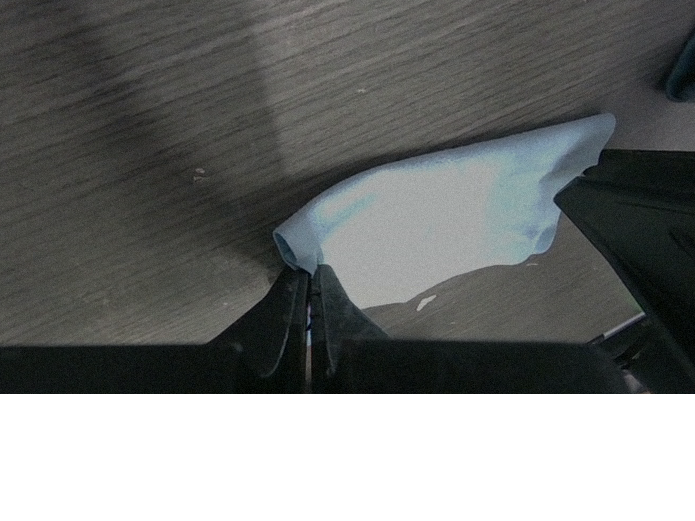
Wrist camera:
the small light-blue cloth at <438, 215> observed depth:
16.4cm
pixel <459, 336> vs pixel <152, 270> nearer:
pixel <152, 270>
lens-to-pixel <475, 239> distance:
18.7cm
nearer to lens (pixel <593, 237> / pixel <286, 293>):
pixel <286, 293>
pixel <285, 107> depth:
10.9cm
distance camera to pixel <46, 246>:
10.0cm
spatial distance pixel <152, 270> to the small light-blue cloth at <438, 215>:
9.6cm
